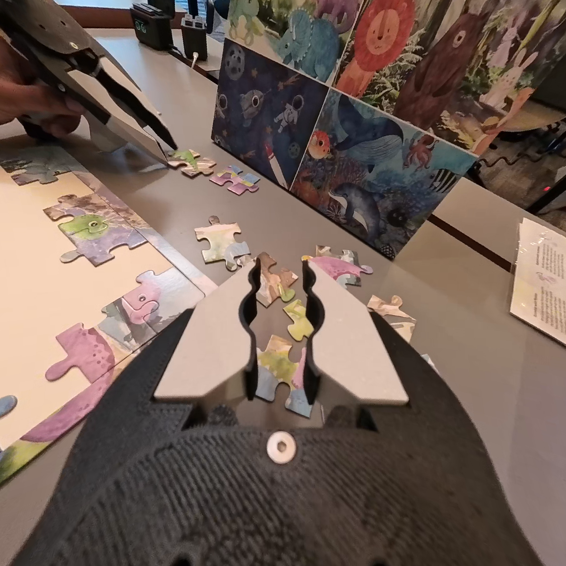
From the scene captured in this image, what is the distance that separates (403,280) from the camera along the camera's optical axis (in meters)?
0.25

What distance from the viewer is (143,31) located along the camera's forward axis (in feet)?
1.66

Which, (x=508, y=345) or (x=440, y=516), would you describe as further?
(x=508, y=345)

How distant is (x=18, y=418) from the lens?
13.9 centimetres

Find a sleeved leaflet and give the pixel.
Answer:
(539, 284)

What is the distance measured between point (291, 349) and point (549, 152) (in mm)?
4128

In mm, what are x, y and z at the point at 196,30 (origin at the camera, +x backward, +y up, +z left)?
(-487, 518, 178)

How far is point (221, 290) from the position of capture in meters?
0.10

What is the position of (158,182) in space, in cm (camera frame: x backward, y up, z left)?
(-27.6, 11.7, 14.5)

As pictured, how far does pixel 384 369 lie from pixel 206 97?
0.53 metres

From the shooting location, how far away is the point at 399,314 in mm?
225

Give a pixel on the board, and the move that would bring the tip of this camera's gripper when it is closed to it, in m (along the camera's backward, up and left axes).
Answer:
(30, 260), offset (-0.043, 0.004, 0.208)

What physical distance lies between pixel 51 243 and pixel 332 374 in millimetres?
264

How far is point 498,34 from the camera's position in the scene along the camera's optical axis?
0.541 ft

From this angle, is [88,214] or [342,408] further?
[88,214]

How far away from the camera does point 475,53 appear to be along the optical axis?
174mm

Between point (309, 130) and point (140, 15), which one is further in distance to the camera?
point (140, 15)

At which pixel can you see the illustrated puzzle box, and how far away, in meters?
(337,122), 0.244 meters

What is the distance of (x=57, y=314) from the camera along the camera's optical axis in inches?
6.89

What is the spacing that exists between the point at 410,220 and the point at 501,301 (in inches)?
5.36
